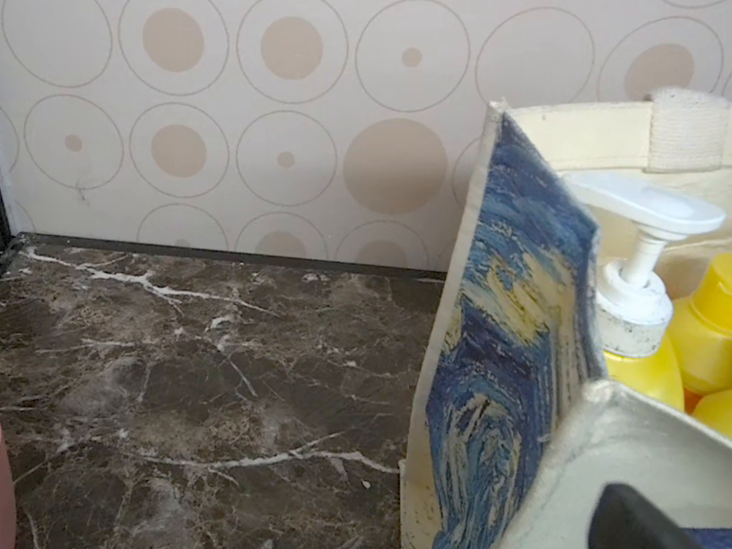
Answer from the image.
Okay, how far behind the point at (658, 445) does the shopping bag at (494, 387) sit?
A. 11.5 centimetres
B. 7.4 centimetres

A. 11.5 centimetres

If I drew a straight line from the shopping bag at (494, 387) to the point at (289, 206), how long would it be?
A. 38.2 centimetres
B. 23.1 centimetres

A. 38.2 centimetres

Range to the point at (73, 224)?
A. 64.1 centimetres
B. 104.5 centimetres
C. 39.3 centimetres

A. 64.1 centimetres

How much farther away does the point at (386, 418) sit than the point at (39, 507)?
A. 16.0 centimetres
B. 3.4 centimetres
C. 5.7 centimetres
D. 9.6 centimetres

D. 9.6 centimetres

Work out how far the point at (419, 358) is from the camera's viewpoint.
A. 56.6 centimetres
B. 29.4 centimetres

A. 56.6 centimetres

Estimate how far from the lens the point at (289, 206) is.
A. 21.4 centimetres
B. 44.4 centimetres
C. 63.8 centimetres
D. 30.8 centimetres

C. 63.8 centimetres

